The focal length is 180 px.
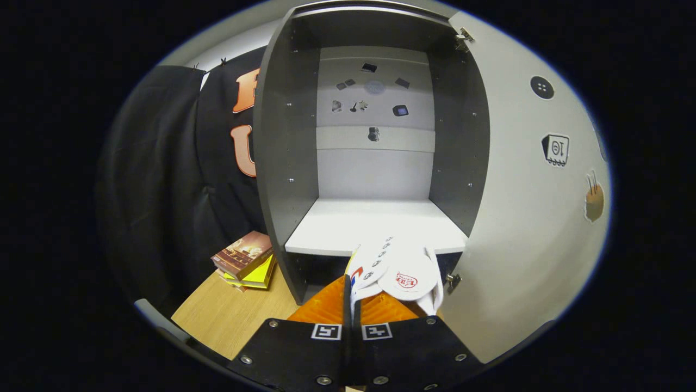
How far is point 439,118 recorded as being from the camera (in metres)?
0.396

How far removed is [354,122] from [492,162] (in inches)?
15.35

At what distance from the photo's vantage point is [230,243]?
82.3 centimetres

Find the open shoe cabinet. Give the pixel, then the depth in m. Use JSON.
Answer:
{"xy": [286, 163], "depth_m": 0.297}

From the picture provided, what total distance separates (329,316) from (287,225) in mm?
248

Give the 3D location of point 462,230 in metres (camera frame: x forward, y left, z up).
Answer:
(0.302, -0.216, -0.062)

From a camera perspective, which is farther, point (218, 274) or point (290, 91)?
point (218, 274)

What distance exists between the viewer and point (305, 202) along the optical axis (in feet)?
1.351

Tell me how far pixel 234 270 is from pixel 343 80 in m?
0.739

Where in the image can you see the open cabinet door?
(522, 218)

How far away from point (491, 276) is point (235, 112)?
1053 mm

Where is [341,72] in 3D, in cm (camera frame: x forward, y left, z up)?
(39.5, 3.4, 45.3)

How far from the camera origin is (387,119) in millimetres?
453

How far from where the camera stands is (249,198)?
0.760m

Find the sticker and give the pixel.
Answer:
(555, 149)

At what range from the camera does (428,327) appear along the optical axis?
0.059 meters

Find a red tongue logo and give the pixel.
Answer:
[405,280]

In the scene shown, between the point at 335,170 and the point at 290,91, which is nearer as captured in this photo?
the point at 290,91

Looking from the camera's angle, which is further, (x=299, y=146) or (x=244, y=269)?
(x=244, y=269)

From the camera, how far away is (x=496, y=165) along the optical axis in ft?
0.618

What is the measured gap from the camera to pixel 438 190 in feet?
1.455
